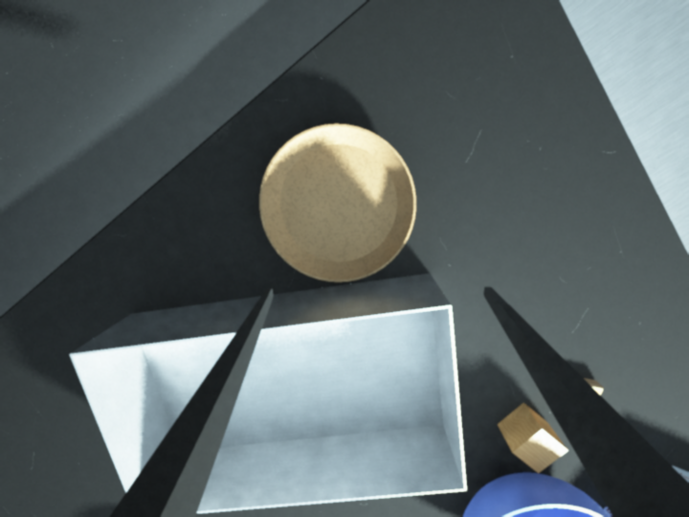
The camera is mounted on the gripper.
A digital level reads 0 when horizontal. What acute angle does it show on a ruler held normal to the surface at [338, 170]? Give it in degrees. 90
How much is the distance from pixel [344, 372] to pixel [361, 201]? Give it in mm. 161
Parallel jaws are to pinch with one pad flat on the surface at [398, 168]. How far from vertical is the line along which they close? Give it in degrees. 55
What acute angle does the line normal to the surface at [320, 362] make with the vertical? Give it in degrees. 0
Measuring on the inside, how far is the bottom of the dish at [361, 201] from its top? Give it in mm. 15
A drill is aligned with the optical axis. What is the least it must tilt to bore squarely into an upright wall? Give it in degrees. 75
